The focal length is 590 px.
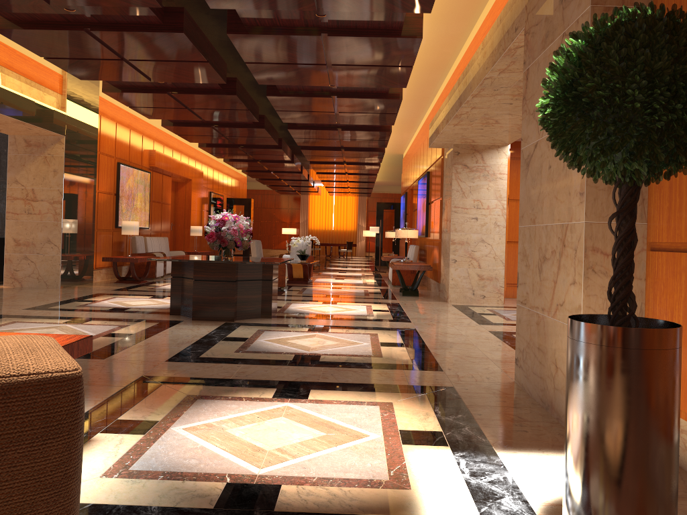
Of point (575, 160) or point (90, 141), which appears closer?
point (575, 160)

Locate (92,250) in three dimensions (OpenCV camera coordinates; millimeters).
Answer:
(-5035, 335, 11913)

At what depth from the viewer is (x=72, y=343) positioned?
2797mm

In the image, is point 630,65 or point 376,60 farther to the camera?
point 376,60

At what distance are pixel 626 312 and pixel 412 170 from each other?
15.1 metres

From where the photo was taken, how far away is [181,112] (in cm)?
1093

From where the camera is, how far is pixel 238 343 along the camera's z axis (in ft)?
19.0

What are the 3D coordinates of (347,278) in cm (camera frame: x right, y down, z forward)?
(11, 117, 1551)

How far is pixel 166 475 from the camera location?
261 centimetres

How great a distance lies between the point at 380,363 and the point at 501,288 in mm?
5650

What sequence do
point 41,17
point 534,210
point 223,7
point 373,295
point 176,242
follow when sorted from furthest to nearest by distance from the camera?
1. point 176,242
2. point 373,295
3. point 41,17
4. point 223,7
5. point 534,210

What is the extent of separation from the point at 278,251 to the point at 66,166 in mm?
24407

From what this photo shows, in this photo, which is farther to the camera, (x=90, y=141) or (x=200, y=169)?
(x=200, y=169)

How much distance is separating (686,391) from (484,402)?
1.40 metres

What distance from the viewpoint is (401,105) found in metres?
13.8

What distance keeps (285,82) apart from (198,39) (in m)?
1.67

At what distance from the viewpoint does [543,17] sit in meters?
4.12

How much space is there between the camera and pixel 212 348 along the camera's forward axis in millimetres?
5529

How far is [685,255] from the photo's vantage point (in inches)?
112

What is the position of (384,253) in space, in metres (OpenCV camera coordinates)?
(2.38, 1.14, 34.87)

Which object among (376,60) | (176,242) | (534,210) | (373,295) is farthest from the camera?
(176,242)

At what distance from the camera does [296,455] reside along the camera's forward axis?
2.89 meters

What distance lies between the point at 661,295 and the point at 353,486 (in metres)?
1.83
